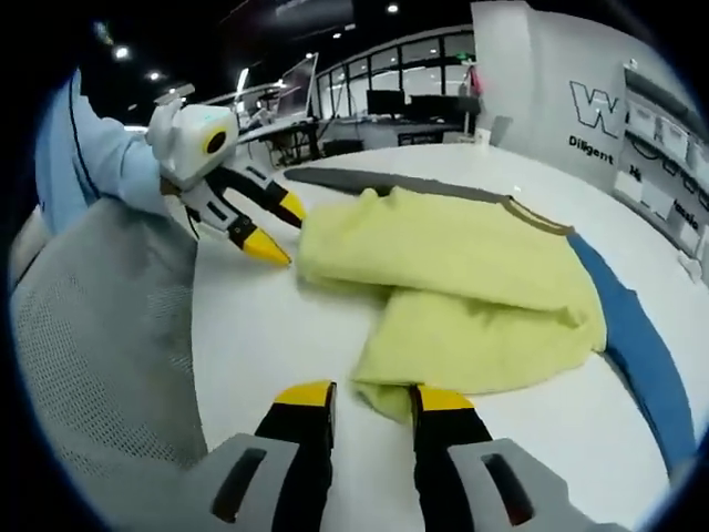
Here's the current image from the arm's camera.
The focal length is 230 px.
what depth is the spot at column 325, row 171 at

~48.1 centimetres

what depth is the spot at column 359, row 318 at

~16.7 centimetres

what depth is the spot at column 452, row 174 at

~43.9 centimetres

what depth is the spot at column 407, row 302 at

~15.6 centimetres

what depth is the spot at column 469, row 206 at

~29.8 centimetres

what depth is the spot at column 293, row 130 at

~60.0 centimetres

